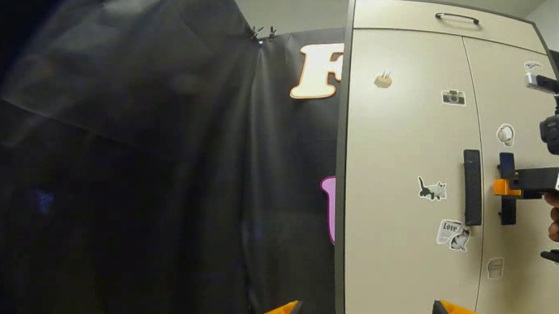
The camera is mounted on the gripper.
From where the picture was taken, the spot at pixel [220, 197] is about 78.4 cm away.
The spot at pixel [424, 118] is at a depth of 39.1 cm.
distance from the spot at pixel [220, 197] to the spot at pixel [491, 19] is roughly 94.9 cm
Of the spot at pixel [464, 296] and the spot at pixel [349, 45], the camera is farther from the spot at pixel [349, 45].
